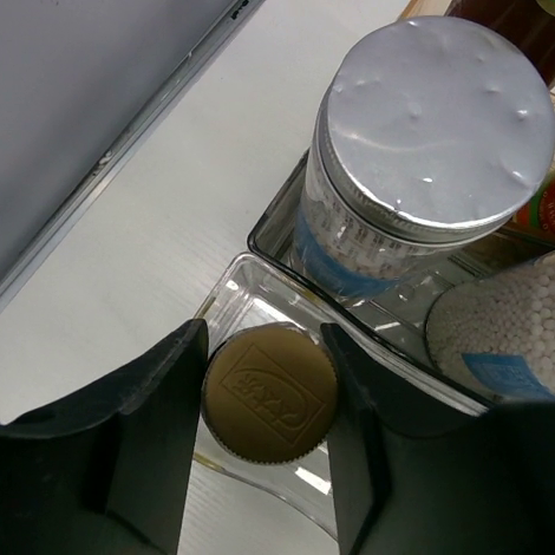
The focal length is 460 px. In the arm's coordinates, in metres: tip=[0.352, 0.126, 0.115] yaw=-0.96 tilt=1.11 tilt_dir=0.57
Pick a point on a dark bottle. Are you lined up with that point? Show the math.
Dark bottle: pixel (549, 23)
Spot straight below the gripper: (264, 331)
Error right in the image ≈ 0.089 m
Error up in the image ≈ 0.094 m
Image right, in the arm's axes = (cos(yaw), sin(yaw)) = (cos(-0.96), sin(-0.96)) = (0.574, -0.819)
Image up, in the arm's axes = (-sin(yaw), cos(yaw)) = (0.819, 0.574)
Move = error right × image right + error up × image up = 0.089 × (0.574, -0.819) + 0.094 × (0.819, 0.574) = (0.128, -0.019) m
New position = tip + move = (0.352, 0.126) + (0.128, -0.019) = (0.480, 0.107) m
Distance to move = √(0.128² + (-0.019)²) = 0.129 m
Lined up (within 0.02 m)? 0.129 ≥ 0.02, so no
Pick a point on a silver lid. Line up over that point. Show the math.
Silver lid: pixel (436, 129)
Spot straight below the gripper: (264, 331)
Error right in the image ≈ 0.039 m
Error up in the image ≈ 0.041 m
Image right, in the arm's axes = (cos(yaw), sin(yaw)) = (cos(-0.96), sin(-0.96)) = (0.574, -0.819)
Image up, in the arm's axes = (-sin(yaw), cos(yaw)) = (0.819, 0.574)
Move = error right × image right + error up × image up = 0.039 × (0.574, -0.819) + 0.041 × (0.819, 0.574) = (0.056, -0.008) m
New position = tip + move = (0.352, 0.126) + (0.056, -0.008) = (0.408, 0.118) m
Distance to move = √(0.056² + (-0.008)²) = 0.057 m
Lined up already (within 0.02 m)? 0.057 ≥ 0.02, so no
